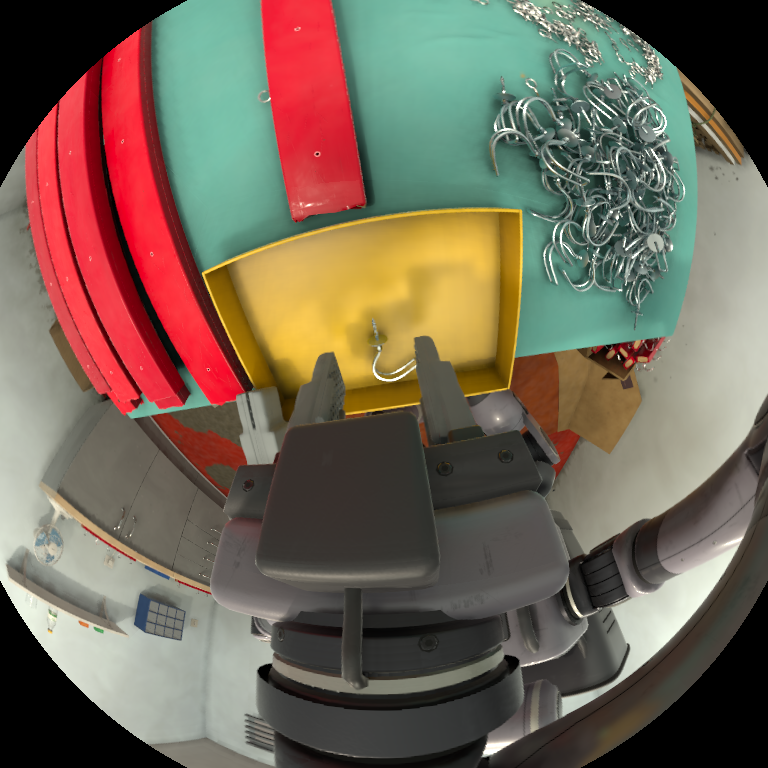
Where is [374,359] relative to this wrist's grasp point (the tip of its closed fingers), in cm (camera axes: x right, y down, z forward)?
(-0.3, -0.5, 3.2)

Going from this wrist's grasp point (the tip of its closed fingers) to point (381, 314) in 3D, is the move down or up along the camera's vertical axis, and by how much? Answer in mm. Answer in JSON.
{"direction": "up", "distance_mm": 36}

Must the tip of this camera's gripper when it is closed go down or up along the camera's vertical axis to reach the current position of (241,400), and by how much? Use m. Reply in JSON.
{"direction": "down", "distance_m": 0.024}

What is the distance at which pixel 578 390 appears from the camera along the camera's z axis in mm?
1212

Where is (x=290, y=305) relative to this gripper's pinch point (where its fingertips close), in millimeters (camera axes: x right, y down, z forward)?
(-62, -42, 11)

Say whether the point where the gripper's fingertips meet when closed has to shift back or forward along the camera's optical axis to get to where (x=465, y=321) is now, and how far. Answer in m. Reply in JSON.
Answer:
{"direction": "forward", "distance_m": 0.024}

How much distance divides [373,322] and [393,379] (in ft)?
0.164

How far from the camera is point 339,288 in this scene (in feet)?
0.537

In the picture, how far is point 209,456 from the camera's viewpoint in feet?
4.808

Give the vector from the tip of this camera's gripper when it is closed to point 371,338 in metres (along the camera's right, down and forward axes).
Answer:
(-0.005, -0.020, 0.026)

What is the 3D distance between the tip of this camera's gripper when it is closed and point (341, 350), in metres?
0.047

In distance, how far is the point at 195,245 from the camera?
13.4 centimetres

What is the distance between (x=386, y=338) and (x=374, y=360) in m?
0.020

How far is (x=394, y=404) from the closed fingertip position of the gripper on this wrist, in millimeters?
46

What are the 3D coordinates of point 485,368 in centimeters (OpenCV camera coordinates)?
(8.6, -1.3, 20.8)

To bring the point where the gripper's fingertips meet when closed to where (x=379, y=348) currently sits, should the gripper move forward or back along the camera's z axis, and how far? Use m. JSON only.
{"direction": "forward", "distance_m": 0.026}

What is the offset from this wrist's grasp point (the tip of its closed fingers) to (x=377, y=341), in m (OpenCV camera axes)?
(-0.001, -0.017, 0.022)

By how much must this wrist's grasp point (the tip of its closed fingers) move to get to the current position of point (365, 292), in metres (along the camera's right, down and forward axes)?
(-0.008, -0.049, 0.009)

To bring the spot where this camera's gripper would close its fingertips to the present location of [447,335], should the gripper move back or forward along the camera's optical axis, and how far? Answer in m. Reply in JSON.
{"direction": "forward", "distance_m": 0.031}
